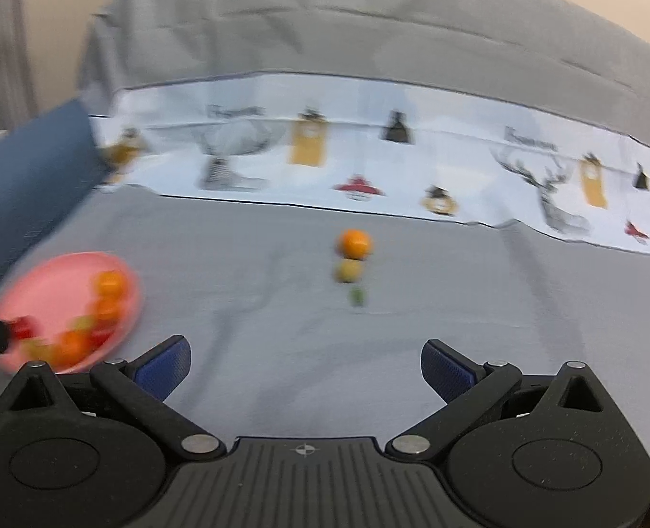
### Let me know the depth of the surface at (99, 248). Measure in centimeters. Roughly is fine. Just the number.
43

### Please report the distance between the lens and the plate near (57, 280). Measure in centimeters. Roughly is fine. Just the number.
36

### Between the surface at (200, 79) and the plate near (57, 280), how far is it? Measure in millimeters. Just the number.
456

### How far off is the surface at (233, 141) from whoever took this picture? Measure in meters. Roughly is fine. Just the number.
0.63

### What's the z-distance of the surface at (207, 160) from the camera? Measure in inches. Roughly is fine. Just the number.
25

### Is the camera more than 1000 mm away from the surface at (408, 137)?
no

